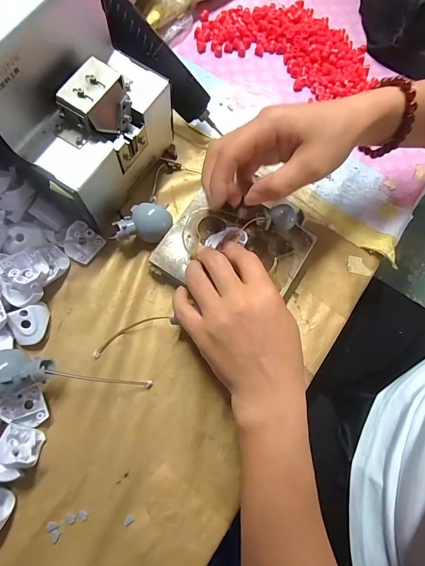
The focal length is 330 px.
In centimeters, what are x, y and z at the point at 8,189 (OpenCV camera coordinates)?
(-15.8, -7.3, 26.0)

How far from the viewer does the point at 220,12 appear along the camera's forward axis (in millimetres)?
405

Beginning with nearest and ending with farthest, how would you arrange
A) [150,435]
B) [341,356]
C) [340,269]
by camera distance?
[150,435]
[340,269]
[341,356]

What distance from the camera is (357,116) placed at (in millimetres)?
231

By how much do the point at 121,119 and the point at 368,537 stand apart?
1.344 feet

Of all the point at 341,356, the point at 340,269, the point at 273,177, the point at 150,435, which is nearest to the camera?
the point at 273,177

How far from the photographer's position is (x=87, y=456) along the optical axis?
270 millimetres

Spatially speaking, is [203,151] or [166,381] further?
[203,151]

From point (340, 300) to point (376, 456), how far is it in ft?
0.479

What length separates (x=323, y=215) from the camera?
336mm

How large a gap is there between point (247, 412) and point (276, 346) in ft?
0.154

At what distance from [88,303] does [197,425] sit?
0.470 feet

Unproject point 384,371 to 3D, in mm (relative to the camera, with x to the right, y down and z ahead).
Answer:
(191, 98, 372)

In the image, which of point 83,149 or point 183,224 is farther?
point 183,224

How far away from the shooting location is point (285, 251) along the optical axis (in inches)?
11.73

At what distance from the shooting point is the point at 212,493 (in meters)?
0.270

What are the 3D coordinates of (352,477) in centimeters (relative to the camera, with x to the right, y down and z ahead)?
(13.1, 18.3, 31.4)

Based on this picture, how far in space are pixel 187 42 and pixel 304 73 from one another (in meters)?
0.143

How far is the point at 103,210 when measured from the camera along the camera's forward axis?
312 mm

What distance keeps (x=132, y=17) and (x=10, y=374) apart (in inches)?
11.90

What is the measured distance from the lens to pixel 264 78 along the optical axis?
0.382m

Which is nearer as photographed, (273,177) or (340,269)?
(273,177)

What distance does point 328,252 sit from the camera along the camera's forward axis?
0.326 metres
